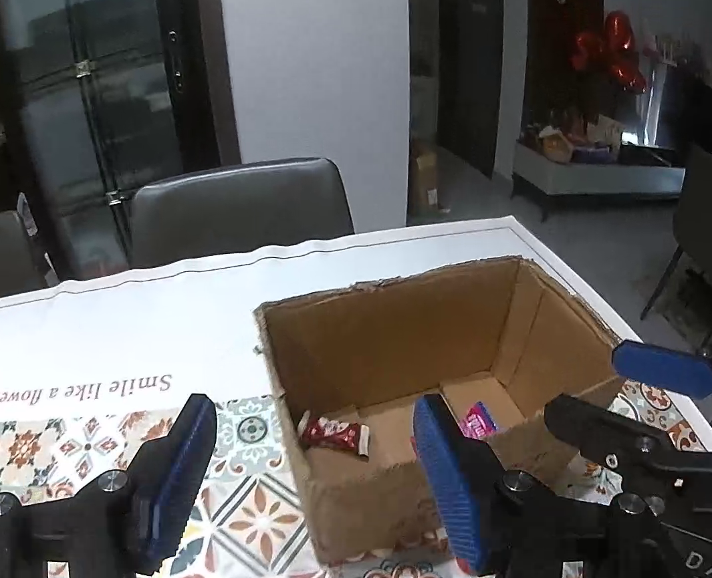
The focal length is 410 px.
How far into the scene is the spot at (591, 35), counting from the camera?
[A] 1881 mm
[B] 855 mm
[A]
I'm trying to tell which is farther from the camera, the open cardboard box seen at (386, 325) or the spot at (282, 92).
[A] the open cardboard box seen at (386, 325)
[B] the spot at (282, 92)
[B]
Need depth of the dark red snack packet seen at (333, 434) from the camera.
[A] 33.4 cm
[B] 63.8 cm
[A]
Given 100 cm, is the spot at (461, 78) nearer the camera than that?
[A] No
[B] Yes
[A]
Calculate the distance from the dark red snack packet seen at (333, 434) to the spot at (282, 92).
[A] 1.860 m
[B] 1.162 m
[B]
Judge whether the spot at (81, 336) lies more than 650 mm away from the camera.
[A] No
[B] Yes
[A]
